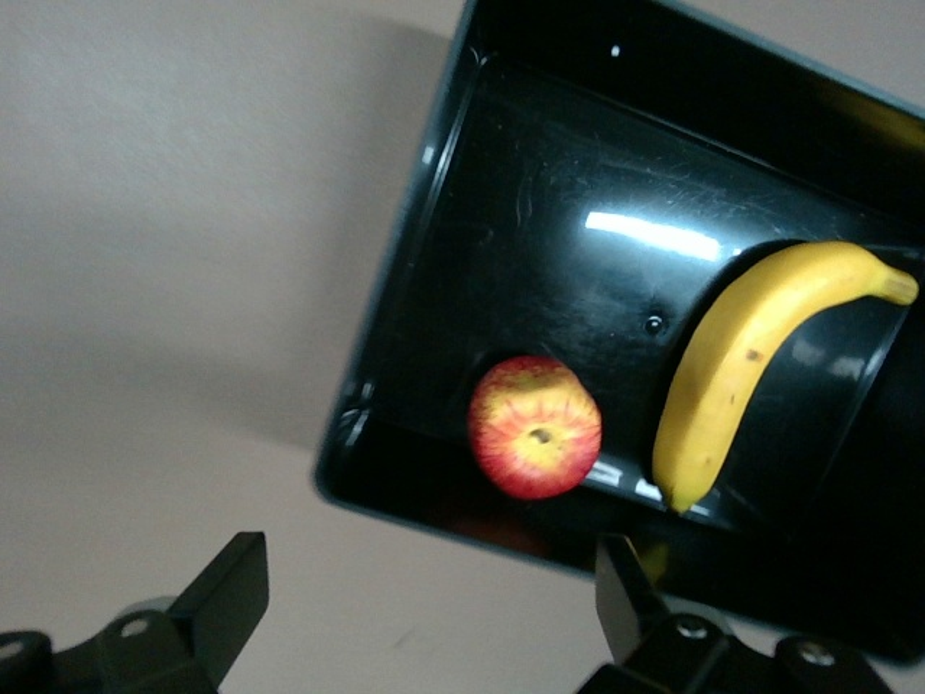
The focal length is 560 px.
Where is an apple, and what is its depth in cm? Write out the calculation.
Position in the image: (535, 418)
Edge pixels: (501, 362), (565, 490)
Apparent size = √((565 − 501)² + (490 − 362)²) = 143 px
Actual size ≈ 7.3 cm
Distance = focal length × actual size / apparent size = 560 × 7.3 / 143 = 28.6 cm
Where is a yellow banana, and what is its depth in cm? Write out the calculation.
Position in the image: (801, 281)
Edge pixels: (653, 449), (866, 251)
Apparent size = √((866 − 653)² + (449 − 251)²) = 291 px
Actual size ≈ 16.0 cm
Distance = focal length × actual size / apparent size = 560 × 16.0 / 291 = 30.8 cm
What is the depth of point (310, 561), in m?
0.354
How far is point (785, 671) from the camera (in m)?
0.093
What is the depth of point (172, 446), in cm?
33.4
